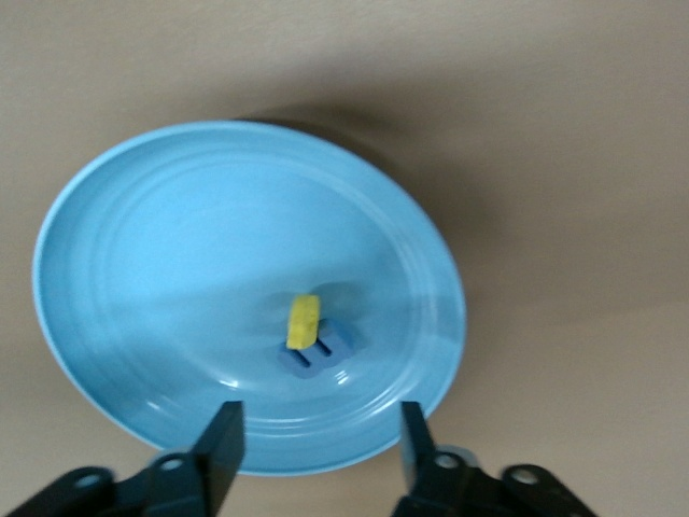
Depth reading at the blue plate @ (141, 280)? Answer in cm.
20 cm
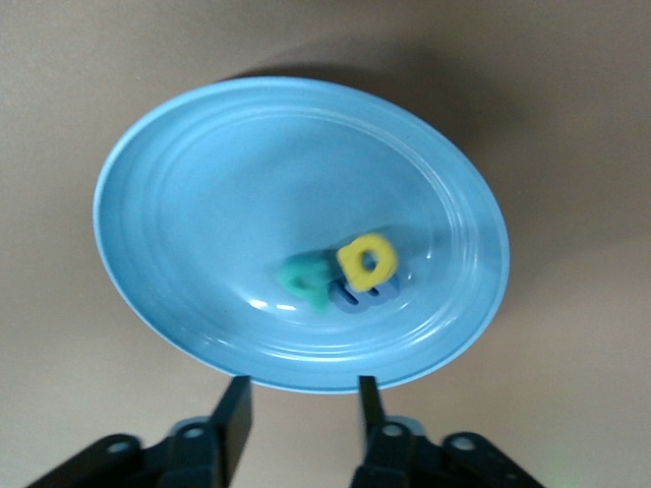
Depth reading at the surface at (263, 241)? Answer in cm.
20 cm
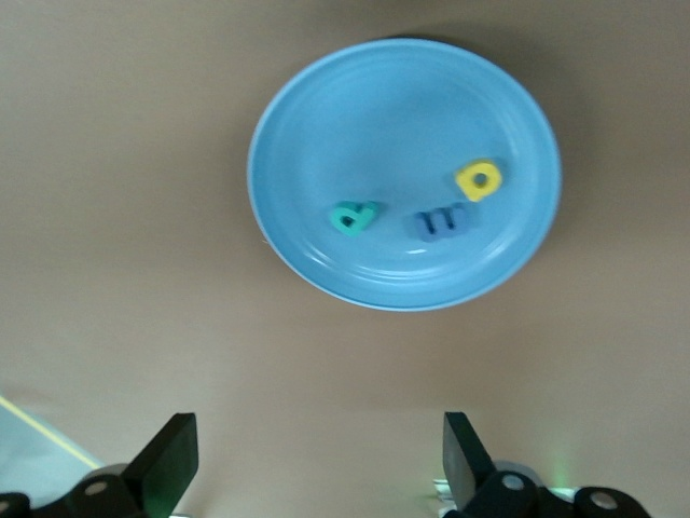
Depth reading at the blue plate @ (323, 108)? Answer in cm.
25 cm
